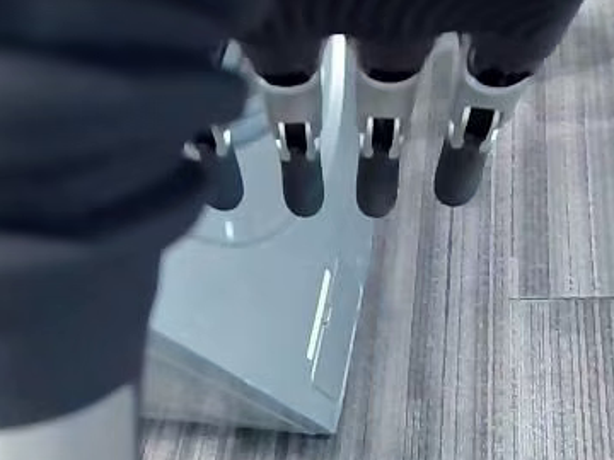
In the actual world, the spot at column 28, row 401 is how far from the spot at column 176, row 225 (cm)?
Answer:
2.8 cm
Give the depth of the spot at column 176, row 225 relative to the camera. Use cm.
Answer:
7.3 cm
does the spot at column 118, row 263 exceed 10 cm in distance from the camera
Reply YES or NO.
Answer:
NO
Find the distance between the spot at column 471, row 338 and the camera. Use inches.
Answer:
23.4 in
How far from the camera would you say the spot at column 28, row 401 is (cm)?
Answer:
6.8 cm
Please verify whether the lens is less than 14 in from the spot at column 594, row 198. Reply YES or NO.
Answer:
NO
